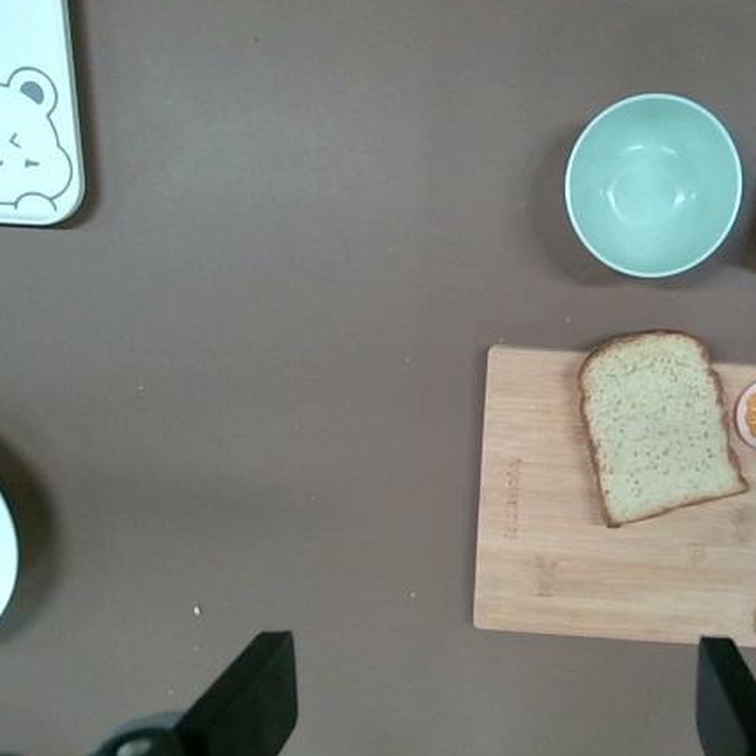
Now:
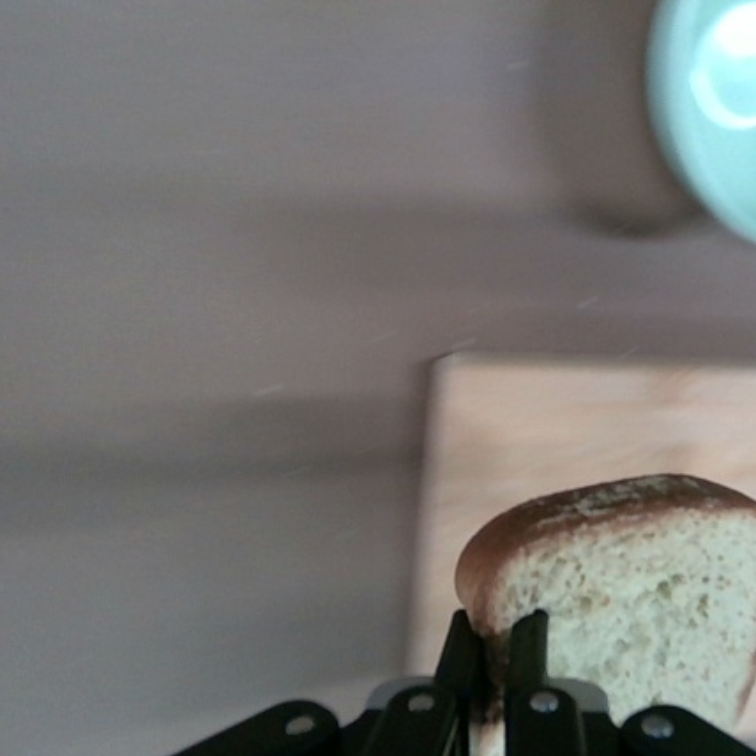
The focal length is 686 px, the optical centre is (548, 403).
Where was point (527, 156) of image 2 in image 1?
[529, 246]
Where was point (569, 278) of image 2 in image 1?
[555, 306]
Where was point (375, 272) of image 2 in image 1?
[457, 303]
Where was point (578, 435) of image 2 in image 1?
[561, 391]
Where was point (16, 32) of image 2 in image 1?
[327, 212]
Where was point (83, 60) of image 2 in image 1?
[347, 219]
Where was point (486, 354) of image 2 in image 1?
[512, 346]
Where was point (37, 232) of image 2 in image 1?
[324, 286]
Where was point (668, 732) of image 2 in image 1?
on the gripper
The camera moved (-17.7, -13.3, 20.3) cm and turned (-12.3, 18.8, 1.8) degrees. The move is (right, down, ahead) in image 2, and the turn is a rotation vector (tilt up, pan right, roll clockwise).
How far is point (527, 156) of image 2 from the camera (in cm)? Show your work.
Match in image 1: (529, 246)
Lens distortion: small
Corrected for the turn = (529, 246) rotated by (12.3, -18.8, -1.8) degrees = (272, 66)
Shift in x = 272 - 527 = -255 px
Pixels from centre = 272 - 548 = -276 px
Depth = (focal length * move right - pixels from centre * move ahead) / shift = (686 * (-17.7) - (-276) * 20.3) / (-255) = (-12142.2 - (-5602.8)) / (-255) = -6539.4 / (-255) = 25.6 cm
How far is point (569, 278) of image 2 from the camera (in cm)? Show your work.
Match in image 1: (555, 306)
Lens distortion: small
Corrected for the turn = (555, 306) rotated by (12.3, -18.8, -1.8) degrees = (309, 141)
Shift in x = 309 - 569 = -260 px
Pixels from centre = 309 - 548 = -239 px
Depth = (focal length * move right - pixels from centre * move ahead) / shift = (686 * (-17.7) - (-239) * 20.3) / (-260) = (-12142.2 - (-4851.7)) / (-260) = -7290.5 / (-260) = 28.0 cm
